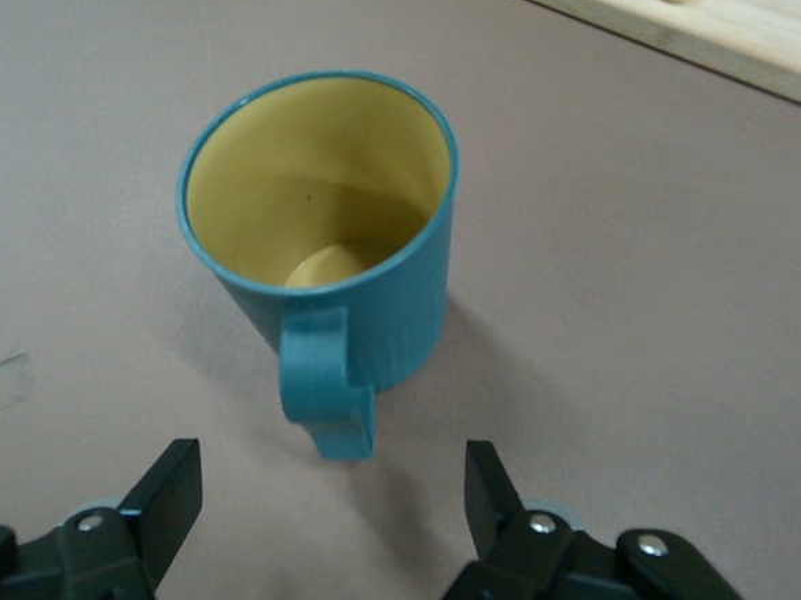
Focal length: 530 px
When the handle seen at (323, 381) is moved to the cup seen at (335, 235), is the motion up or down in the image?
Answer:
up
Camera-relative depth: does the cup seen at (335, 235) move closer or farther to get to the handle seen at (323, 381)?
Answer:
closer
